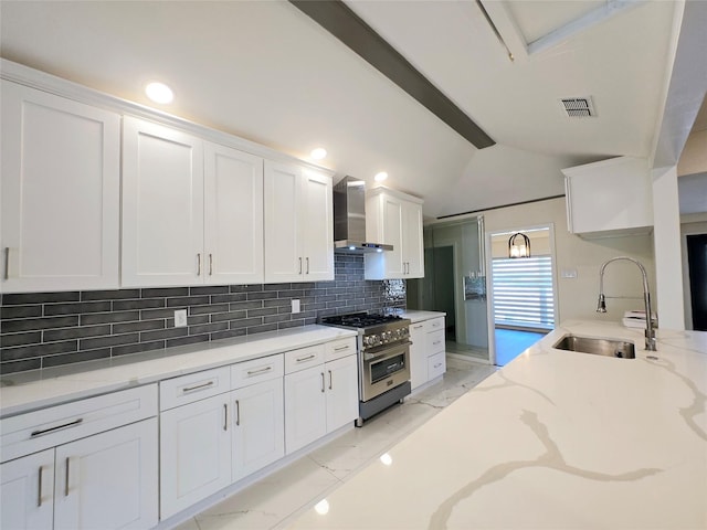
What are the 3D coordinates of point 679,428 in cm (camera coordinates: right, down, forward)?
(100, 50, 89)

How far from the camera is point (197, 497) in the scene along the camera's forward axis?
1.71m

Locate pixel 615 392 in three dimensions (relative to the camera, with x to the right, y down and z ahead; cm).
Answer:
(105, 51, 117)

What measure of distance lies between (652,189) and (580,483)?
3.05 metres

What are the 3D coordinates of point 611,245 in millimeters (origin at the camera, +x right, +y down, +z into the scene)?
(3109, -233, 3506)

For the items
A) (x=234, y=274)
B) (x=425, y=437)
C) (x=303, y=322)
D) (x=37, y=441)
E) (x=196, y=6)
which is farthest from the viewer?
(x=303, y=322)

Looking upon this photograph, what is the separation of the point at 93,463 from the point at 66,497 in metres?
0.14

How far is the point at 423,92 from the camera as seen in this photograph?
237 cm

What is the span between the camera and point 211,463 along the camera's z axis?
1.77m

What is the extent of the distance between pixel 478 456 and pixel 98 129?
7.73 ft

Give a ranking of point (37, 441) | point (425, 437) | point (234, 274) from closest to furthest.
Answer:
point (425, 437), point (37, 441), point (234, 274)

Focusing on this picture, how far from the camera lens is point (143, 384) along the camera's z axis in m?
1.53

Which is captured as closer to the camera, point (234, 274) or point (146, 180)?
point (146, 180)

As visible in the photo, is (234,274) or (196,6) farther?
(234,274)

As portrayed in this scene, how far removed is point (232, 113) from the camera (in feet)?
7.08

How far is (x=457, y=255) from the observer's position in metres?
4.94

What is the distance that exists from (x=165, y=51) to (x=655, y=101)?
3011 mm

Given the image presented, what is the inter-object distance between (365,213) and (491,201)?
2269 millimetres

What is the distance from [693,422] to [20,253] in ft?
9.18

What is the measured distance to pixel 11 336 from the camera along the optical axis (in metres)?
1.58

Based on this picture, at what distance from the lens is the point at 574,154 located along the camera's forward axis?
307 cm

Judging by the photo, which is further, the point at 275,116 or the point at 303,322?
the point at 303,322

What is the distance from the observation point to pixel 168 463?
5.27 feet
